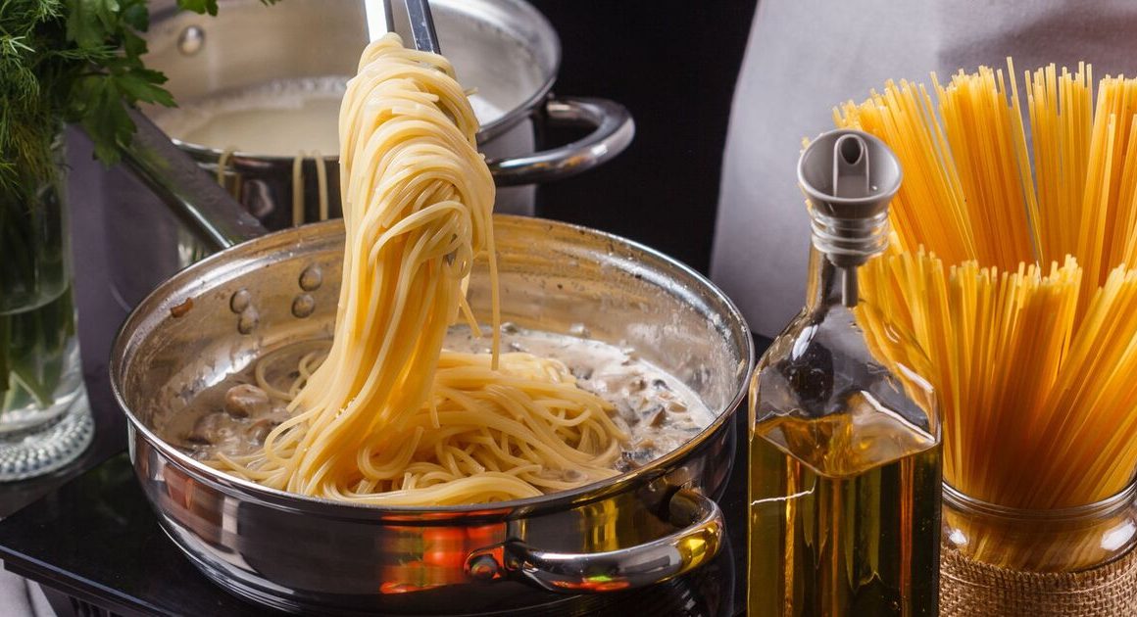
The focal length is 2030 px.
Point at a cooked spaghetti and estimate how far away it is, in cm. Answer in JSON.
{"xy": [406, 321], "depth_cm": 87.0}
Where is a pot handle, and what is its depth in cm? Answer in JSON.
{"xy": [614, 561], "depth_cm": 74.4}
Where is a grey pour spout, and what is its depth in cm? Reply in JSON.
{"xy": [850, 199], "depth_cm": 66.2}
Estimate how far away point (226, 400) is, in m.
0.95
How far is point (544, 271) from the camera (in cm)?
101.8
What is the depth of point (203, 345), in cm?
97.2
